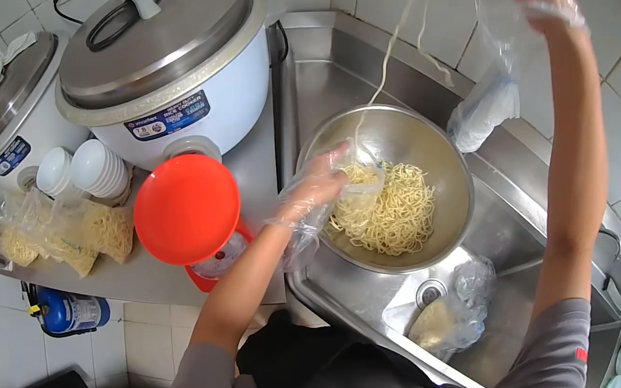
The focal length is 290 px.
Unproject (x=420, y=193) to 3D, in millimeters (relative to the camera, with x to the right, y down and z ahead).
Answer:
(245, 2, 602)

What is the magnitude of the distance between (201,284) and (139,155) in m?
0.306

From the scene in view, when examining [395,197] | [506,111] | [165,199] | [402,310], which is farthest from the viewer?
[402,310]

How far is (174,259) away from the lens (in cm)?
34.9

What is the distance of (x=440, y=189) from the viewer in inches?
23.83

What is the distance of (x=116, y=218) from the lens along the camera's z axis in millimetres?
466

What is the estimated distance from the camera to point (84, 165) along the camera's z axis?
0.456 metres

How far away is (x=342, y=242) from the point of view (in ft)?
1.874

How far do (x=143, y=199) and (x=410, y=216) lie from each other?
507 mm

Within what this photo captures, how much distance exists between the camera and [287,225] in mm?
362

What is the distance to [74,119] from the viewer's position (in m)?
0.320

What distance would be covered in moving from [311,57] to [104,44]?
0.593 metres

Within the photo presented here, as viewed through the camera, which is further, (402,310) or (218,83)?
(402,310)

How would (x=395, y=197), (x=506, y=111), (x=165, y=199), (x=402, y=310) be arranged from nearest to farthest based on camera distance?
(x=165, y=199), (x=506, y=111), (x=395, y=197), (x=402, y=310)

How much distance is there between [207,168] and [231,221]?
8.1 cm

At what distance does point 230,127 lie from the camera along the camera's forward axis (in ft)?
1.677

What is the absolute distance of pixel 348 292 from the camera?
1.844ft

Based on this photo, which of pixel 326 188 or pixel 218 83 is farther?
pixel 218 83

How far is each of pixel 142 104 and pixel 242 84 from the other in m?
0.208

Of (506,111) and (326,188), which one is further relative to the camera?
(506,111)

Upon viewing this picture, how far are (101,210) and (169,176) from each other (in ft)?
0.863

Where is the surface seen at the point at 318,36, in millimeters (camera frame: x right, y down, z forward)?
(28, -450, 727)

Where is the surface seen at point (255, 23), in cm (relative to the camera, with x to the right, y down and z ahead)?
(-8.3, -26.4, 37.7)
